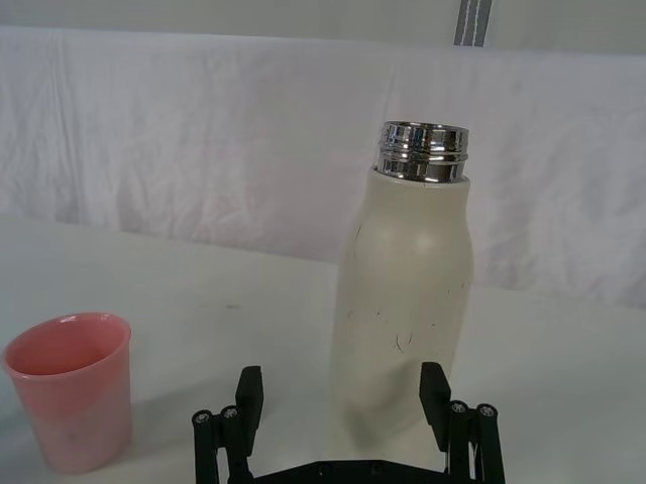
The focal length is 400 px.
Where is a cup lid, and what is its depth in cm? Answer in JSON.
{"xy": [74, 387], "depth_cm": 22.2}
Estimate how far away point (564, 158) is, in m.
0.53
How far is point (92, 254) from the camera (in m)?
0.56
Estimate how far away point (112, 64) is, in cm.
62.5
